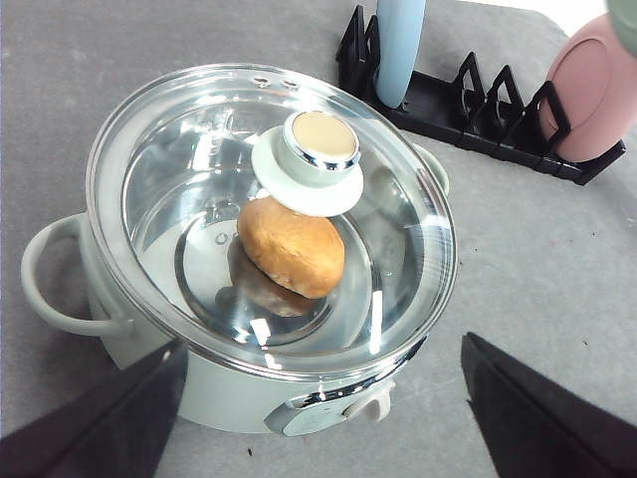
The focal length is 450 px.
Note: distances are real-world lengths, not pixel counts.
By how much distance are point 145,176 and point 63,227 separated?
0.07 m

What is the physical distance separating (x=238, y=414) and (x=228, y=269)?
129 mm

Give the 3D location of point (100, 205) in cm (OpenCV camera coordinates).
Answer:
(-12.7, -1.8, 25.0)

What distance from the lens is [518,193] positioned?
631 mm

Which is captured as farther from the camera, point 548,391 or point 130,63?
point 130,63

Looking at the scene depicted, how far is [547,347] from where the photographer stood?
0.49 meters

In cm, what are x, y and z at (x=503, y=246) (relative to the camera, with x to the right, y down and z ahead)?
(21.2, 1.0, 56.1)

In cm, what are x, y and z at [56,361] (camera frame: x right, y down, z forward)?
(-19.7, 8.9, 32.6)

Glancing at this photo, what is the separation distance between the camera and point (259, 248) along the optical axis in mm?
336

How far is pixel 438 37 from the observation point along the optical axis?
801 mm

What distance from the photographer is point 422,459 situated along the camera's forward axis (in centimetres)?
37.9

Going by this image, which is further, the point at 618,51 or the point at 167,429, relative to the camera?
the point at 618,51

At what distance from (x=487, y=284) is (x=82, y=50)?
1.704 feet

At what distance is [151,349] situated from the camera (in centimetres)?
24.6

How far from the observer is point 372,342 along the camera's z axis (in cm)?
27.2

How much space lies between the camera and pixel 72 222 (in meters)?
0.26

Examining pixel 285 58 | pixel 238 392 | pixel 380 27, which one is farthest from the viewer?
pixel 285 58

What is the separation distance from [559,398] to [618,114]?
1.953 feet

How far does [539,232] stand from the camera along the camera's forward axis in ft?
1.97

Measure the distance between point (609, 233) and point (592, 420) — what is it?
673 mm

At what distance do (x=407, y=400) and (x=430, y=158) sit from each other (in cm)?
21.6

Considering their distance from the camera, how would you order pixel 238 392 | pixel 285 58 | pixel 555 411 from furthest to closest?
pixel 285 58 > pixel 238 392 > pixel 555 411

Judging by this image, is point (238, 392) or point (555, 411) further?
point (238, 392)
